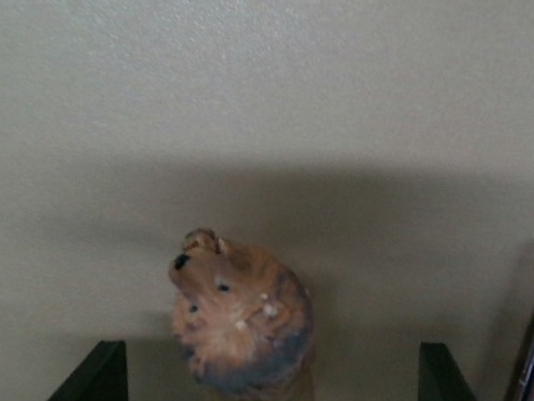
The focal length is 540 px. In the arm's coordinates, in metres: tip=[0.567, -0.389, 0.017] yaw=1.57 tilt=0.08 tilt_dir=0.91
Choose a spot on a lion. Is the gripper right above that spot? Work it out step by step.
Lion: pixel (246, 330)
Going straight down, the gripper lands at: (273, 359)
Error right in the image: about -0.005 m
Error up in the image: about 0.029 m
Image right, in the arm's axes = (cos(yaw), sin(yaw)) = (cos(1.57), sin(1.57)) = (0.001, 1.000)
Image up, in the arm's axes = (-sin(yaw), cos(yaw)) = (-1.000, 0.001)
Move = error right * image right + error up * image up = -0.005 * (0.001, 1.000) + 0.029 * (-1.000, 0.001) = (-0.029, -0.005) m
Target = tip + move = (0.567, -0.389) + (-0.029, -0.005) = (0.538, -0.394) m
Length of the move = sqrt((-0.029)^2 + (-0.005)^2) = 0.029 m
Lined up (within 0.02 m)? 0.029 >= 0.02, so no
